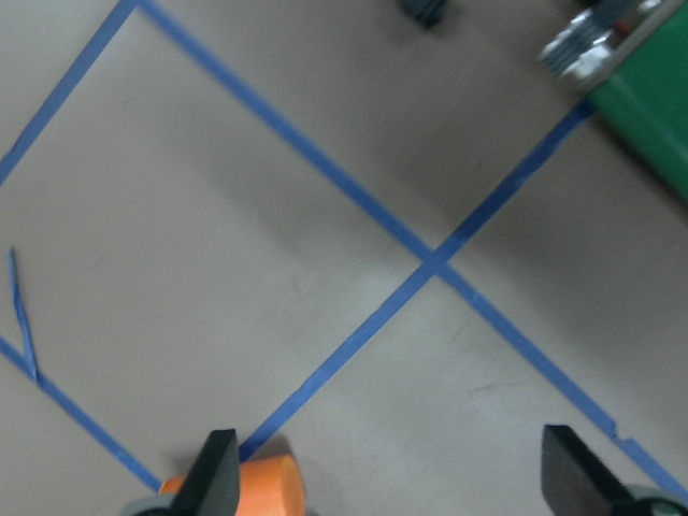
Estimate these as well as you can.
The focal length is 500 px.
Which is the far one, the spot at pixel (485, 68) or the spot at pixel (101, 341)? Answer: spot at pixel (101, 341)
Give me the range from the camera to the spot at pixel (198, 342). Answer in cm. Answer: 32.4
If I'm looking through this camera, how far away is the spot at pixel (622, 277) in cm? Answer: 29.3
